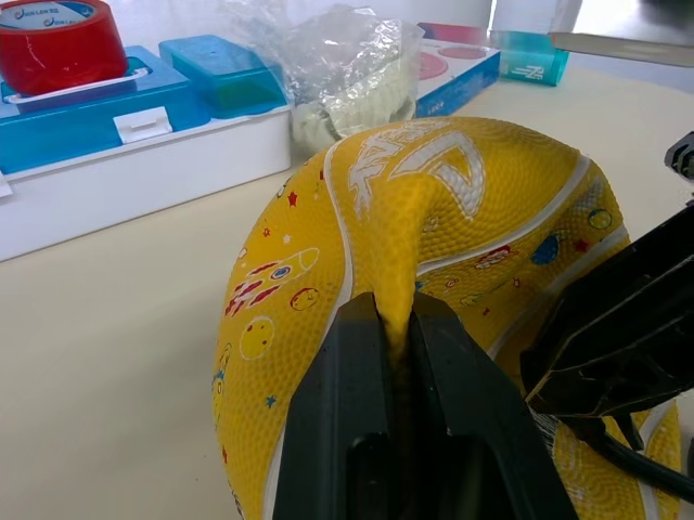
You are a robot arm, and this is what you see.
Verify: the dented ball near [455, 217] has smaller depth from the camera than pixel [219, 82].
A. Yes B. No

A

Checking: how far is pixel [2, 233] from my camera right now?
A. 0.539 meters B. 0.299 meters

B

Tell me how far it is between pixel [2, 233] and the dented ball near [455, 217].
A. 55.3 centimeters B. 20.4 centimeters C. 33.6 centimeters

C

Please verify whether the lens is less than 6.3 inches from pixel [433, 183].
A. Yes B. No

A

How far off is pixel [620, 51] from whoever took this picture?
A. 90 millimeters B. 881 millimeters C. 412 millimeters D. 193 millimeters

A

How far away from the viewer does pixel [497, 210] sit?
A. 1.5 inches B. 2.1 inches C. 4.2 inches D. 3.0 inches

C

